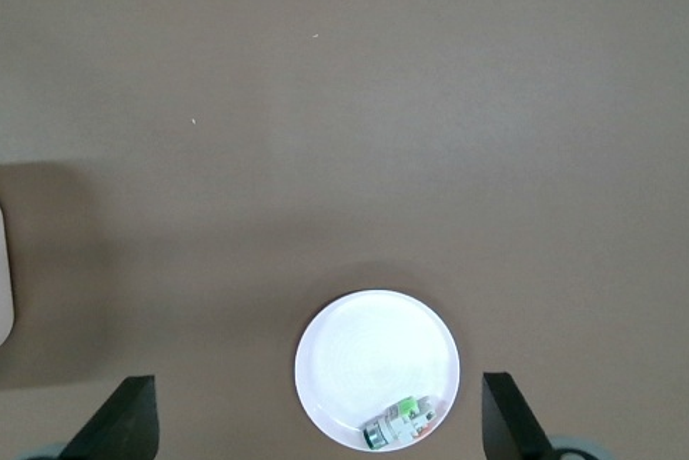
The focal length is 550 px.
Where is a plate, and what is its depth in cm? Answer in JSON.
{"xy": [375, 349], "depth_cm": 62.2}
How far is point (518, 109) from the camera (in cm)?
61.9
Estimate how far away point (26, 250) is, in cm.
63.0
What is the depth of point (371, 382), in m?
0.623
